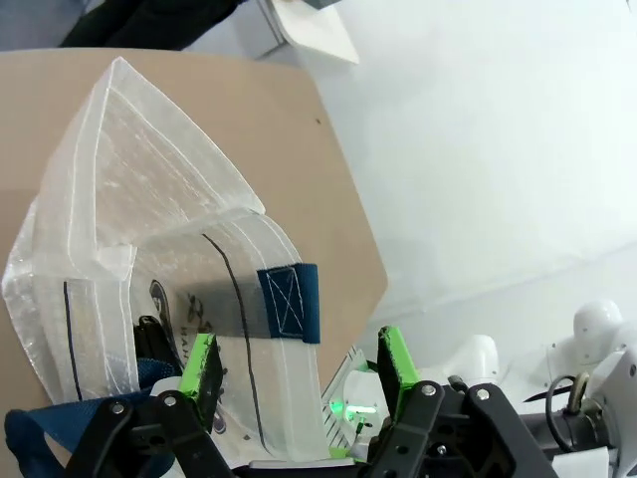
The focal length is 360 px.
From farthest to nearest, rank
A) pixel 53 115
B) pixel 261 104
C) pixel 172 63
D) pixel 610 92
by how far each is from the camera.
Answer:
pixel 610 92 → pixel 261 104 → pixel 172 63 → pixel 53 115

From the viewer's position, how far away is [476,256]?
141.9cm

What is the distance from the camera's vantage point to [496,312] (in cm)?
145.8

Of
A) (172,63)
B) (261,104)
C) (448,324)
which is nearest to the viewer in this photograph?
(172,63)

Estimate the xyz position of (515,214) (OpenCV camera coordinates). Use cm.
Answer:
(76.1, -17.0, 130.2)

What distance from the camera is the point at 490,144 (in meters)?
1.252

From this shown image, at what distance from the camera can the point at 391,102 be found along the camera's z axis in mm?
1344

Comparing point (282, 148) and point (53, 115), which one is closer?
point (53, 115)

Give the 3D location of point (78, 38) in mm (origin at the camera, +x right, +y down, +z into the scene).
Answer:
(-741, -654, 748)

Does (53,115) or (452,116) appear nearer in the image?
(53,115)

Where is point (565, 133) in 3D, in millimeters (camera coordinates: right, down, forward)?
(929, -476, 1120)

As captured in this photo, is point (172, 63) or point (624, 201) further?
point (624, 201)

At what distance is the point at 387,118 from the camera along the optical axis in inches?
54.06

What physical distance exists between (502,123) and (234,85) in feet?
3.521

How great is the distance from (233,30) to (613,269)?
207.7 centimetres

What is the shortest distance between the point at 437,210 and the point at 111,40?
1327 mm

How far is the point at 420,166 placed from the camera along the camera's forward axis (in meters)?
1.391

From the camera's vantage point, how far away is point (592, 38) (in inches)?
36.77

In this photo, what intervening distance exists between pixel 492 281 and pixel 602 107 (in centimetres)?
88.2

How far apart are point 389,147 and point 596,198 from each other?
0.893 metres

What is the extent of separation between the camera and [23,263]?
0.234 meters

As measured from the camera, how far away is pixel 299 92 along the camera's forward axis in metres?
0.778

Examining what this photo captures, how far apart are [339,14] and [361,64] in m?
0.255
